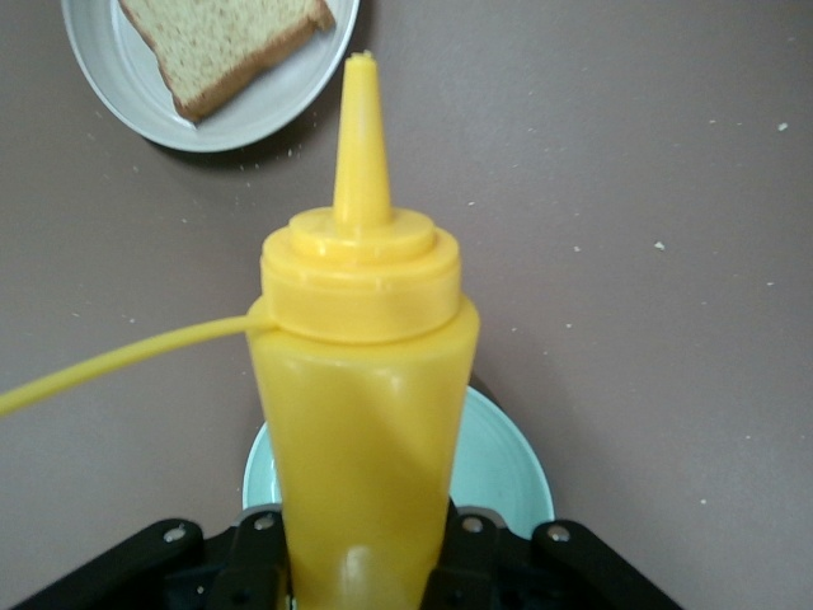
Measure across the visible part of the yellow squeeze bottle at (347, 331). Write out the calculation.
Physical size ≈ 4.3 cm
Endpoints: (249, 331), (477, 331)
Size in the image = 477 − 249 = 228 px
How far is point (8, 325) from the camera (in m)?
0.376
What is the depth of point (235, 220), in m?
0.333
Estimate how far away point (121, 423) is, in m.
0.366
